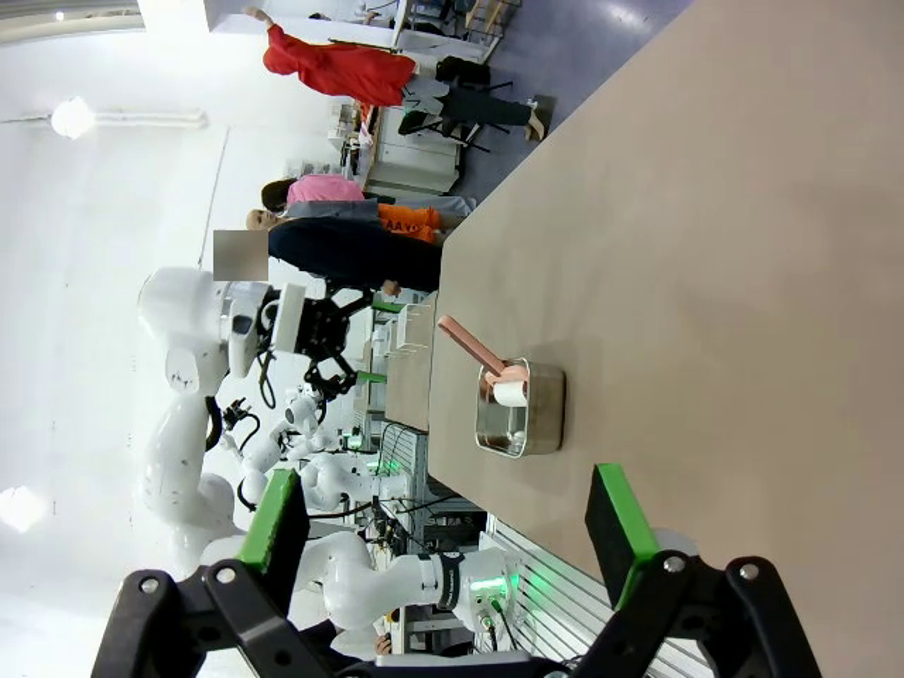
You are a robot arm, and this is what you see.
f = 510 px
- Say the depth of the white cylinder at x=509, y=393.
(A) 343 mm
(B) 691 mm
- (B) 691 mm
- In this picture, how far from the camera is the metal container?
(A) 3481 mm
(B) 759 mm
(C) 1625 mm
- (B) 759 mm
